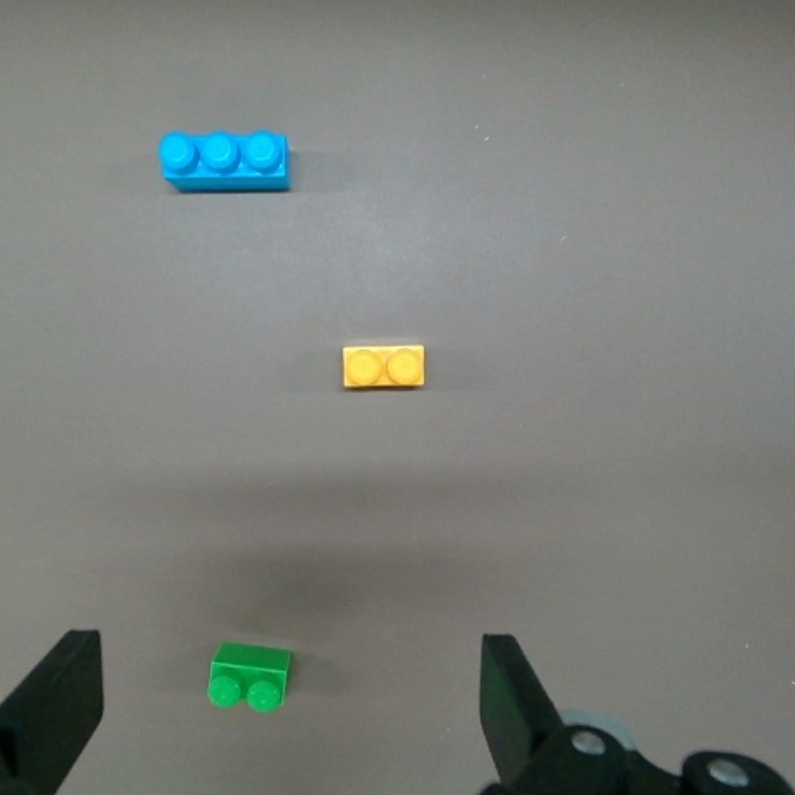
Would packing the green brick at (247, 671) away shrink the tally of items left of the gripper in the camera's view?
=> Yes
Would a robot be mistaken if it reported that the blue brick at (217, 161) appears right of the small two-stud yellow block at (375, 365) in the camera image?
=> Yes
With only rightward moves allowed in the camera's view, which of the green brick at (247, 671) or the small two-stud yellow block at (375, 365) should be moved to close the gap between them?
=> The green brick
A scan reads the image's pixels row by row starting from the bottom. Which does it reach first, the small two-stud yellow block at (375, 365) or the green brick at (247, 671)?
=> The green brick
